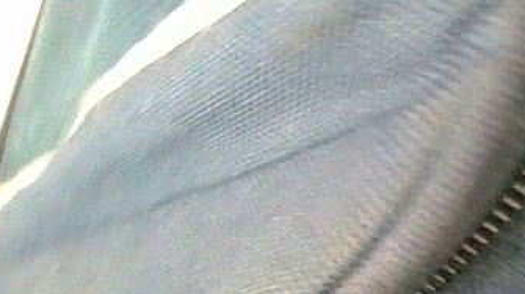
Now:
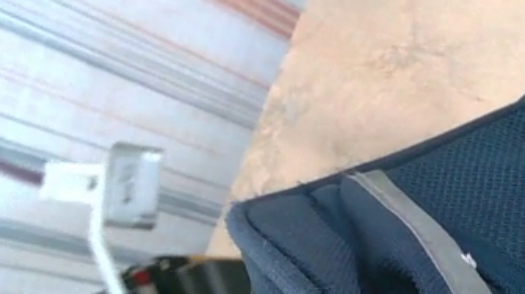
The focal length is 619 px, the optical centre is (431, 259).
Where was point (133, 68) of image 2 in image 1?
out of view
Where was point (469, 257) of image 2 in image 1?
out of view
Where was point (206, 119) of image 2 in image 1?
out of view
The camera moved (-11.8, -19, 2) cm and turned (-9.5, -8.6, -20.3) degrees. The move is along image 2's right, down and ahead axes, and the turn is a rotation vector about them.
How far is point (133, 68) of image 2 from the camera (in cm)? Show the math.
Same point in image 1: out of view, so can't triangulate
Depth by eye ≈ 58.3 cm
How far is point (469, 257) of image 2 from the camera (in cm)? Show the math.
Same point in image 1: out of view, so can't triangulate
Depth by eye ≈ 12.6 cm
